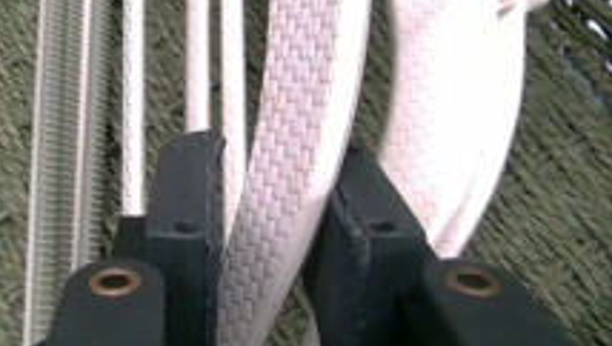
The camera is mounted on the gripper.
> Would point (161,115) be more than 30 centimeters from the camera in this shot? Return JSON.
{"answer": false}
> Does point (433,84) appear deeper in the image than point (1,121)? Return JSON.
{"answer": false}
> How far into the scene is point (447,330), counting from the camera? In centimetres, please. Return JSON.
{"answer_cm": 6.7}
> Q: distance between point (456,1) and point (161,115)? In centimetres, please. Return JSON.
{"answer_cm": 11.7}
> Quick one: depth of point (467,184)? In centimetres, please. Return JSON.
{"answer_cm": 9.9}
